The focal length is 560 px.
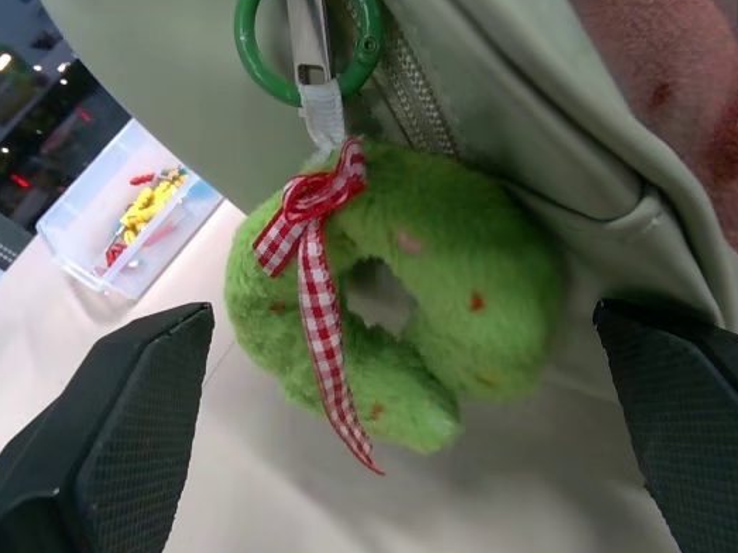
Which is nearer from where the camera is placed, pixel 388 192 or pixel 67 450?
pixel 67 450

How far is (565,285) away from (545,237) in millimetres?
13

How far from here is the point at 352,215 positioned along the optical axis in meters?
0.092

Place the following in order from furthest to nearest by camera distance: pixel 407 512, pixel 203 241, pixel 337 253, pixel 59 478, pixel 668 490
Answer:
pixel 203 241
pixel 407 512
pixel 337 253
pixel 668 490
pixel 59 478

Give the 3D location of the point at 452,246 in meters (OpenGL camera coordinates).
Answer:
(0.013, 0.005, -0.086)

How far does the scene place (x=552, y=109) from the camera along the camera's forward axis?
6.6 cm

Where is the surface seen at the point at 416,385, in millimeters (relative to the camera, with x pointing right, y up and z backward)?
(9, -21, -108)

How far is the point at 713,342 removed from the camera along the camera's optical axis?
2.94 inches

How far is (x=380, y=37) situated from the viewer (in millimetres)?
80

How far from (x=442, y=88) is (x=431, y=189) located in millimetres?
15

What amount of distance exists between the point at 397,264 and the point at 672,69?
0.053 m

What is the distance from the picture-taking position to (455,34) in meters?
0.065

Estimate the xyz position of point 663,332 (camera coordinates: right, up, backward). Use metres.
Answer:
(0.042, -0.008, -0.079)

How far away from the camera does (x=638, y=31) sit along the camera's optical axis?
0.087 metres

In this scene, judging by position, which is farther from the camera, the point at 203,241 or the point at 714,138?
the point at 203,241

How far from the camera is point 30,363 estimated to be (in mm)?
358

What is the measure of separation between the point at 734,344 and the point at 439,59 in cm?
5.5

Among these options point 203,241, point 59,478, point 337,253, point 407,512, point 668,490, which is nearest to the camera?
point 59,478

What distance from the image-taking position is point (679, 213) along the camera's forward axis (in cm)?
7.0

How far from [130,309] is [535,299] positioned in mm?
296

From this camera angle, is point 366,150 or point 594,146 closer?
point 594,146

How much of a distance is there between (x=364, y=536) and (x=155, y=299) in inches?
8.73

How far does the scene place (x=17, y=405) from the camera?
1.081ft
